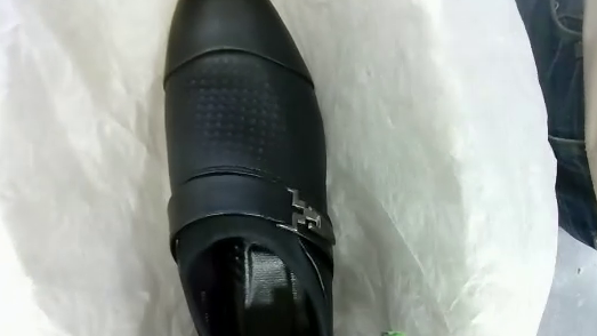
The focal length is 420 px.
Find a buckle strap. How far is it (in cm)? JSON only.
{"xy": [207, 196], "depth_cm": 18.4}
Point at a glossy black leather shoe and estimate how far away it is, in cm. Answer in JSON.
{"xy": [252, 240], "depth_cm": 18.1}
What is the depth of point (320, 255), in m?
0.203
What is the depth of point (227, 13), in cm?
20.7
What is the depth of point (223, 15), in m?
0.206
